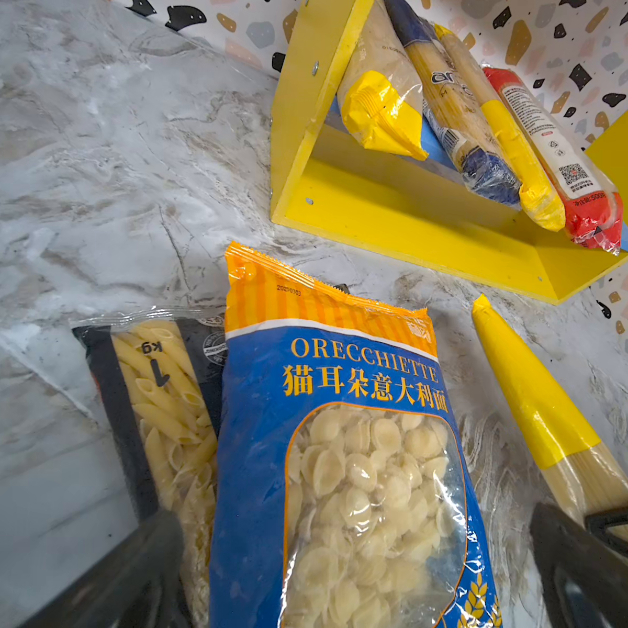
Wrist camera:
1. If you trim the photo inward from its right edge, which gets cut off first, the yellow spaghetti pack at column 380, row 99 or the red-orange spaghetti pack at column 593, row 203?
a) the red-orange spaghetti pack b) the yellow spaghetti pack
a
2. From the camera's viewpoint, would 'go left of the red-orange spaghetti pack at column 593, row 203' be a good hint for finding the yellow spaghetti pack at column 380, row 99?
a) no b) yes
b
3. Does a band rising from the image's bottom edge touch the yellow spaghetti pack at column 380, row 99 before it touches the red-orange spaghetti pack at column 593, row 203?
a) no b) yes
a
